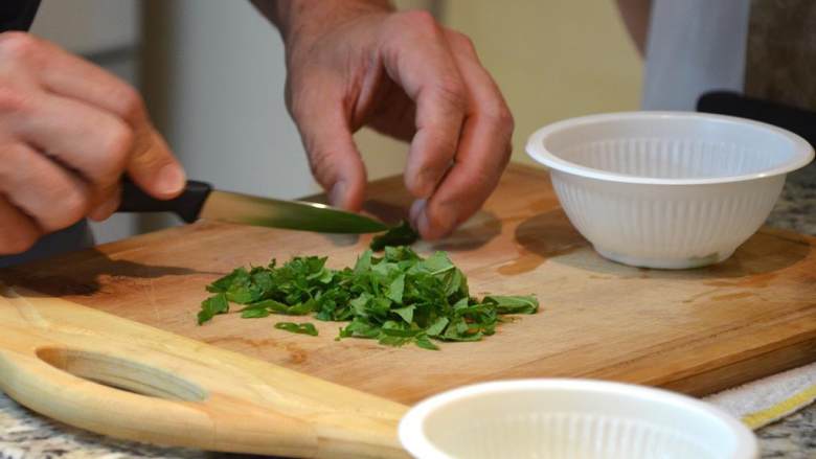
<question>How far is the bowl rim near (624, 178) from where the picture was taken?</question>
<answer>38.3 inches</answer>
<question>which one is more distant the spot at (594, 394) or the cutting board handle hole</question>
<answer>the cutting board handle hole</answer>
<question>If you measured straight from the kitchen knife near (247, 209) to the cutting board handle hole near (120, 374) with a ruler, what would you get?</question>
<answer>6.6 inches</answer>
